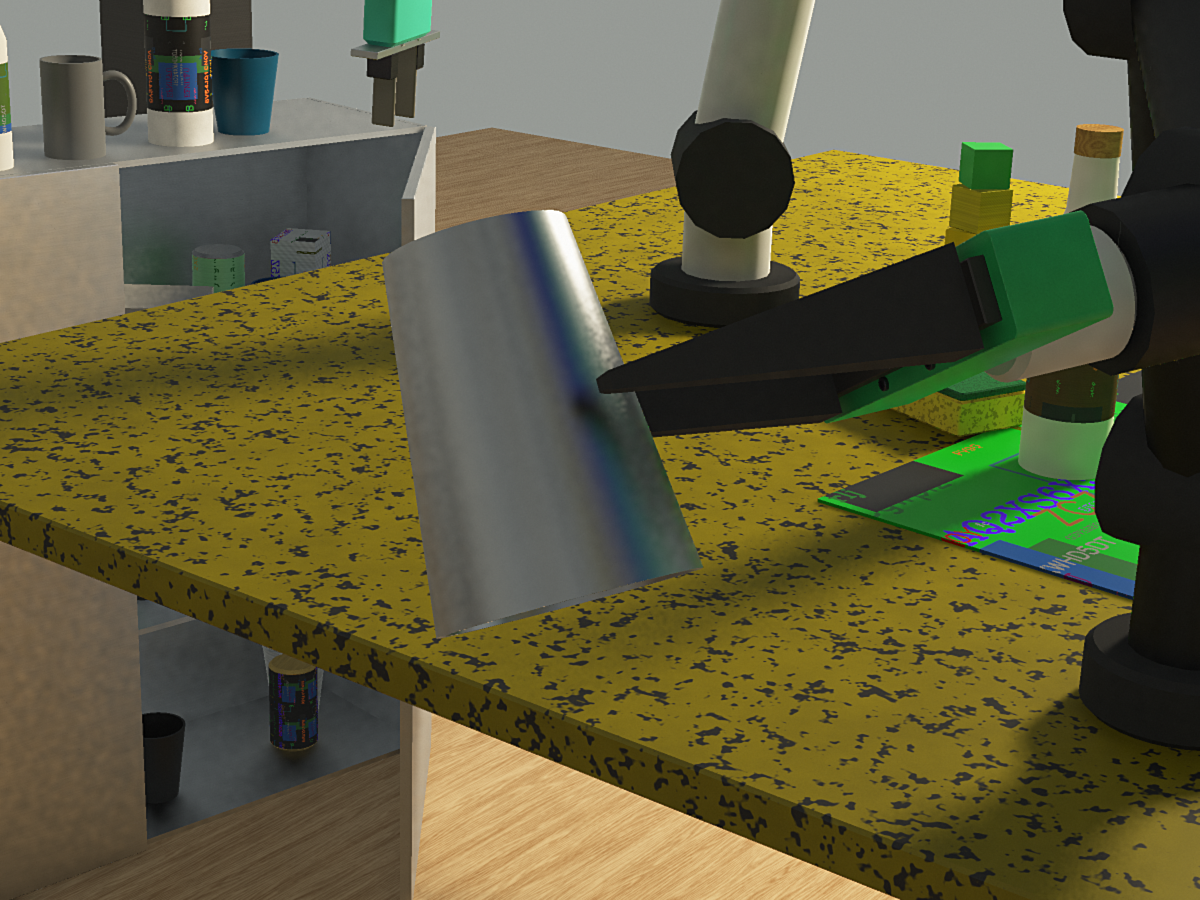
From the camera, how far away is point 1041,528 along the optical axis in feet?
4.234

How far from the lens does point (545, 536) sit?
584 mm

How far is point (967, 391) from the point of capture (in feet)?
4.766

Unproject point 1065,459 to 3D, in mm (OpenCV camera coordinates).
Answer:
(310, 6, 1376)

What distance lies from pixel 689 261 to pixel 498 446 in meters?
1.176

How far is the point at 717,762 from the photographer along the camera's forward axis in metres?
0.981

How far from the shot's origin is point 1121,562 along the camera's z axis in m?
1.240

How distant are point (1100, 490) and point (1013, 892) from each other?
0.225 m

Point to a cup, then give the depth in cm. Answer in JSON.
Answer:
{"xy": [522, 428], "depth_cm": 59.0}

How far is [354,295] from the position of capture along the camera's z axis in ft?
5.870

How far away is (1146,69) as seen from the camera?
2.667 feet

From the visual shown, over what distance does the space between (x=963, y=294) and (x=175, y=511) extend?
765 mm

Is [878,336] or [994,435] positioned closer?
[878,336]

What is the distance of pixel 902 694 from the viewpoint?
3.475 ft

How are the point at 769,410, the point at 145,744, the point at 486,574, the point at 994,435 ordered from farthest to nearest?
the point at 145,744 > the point at 994,435 > the point at 769,410 > the point at 486,574

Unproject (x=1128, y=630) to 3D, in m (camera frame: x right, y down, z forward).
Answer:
(0.271, 0.093, 1.059)

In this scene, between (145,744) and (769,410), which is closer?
(769,410)

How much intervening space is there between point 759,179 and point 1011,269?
3.618ft
